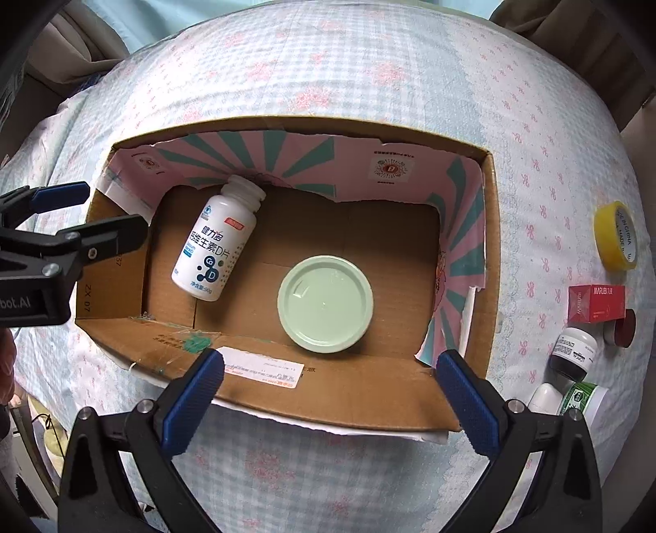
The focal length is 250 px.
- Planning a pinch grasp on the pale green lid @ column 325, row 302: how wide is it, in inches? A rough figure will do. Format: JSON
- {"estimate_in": 3}
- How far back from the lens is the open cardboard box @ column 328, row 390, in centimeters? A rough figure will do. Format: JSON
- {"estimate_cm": 14}
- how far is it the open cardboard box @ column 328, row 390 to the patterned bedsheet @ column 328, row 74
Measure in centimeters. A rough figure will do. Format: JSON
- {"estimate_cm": 33}
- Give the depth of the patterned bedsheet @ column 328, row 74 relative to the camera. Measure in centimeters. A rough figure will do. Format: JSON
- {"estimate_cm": 23}
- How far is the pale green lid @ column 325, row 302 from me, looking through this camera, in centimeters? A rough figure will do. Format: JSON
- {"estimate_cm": 17}
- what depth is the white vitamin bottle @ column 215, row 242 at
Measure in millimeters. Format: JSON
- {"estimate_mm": 182}
